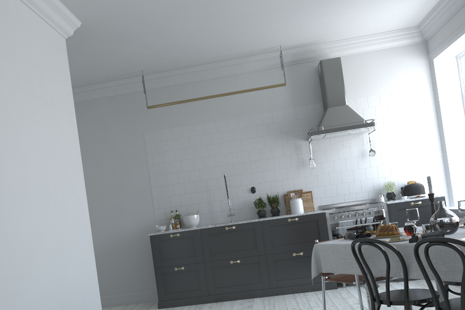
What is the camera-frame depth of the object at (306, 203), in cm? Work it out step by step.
Edges: (284, 204), (313, 201)
Real size across the line of sight ~ 40.8 cm
Size in pixels = sqrt((313 - 284)**2 + (204 - 201)**2) = 29 px
Focal length ~ 500 px
Depth = focal length * real size / size in pixels = 500 * 40.8 / 29 = 703.4 cm
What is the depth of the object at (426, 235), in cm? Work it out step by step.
Edges: (409, 239), (444, 233)
Real size across the line of sight ~ 24.5 cm
Size in pixels = sqrt((444 - 409)**2 + (239 - 233)**2) = 36 px
Depth = focal length * real size / size in pixels = 500 * 24.5 / 36 = 340.3 cm
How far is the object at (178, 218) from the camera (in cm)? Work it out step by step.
Edges: (177, 210), (178, 228)
Real size across the line of sight ~ 26.3 cm
Size in pixels = sqrt((178 - 177)**2 + (228 - 210)**2) = 18 px
Depth = focal length * real size / size in pixels = 500 * 26.3 / 18 = 730.6 cm
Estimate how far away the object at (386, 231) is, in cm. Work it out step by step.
Edges: (375, 234), (400, 232)
Real size across the line of sight ~ 19.8 cm
Size in pixels = sqrt((400 - 375)**2 + (234 - 232)**2) = 25 px
Depth = focal length * real size / size in pixels = 500 * 19.8 / 25 = 396.0 cm
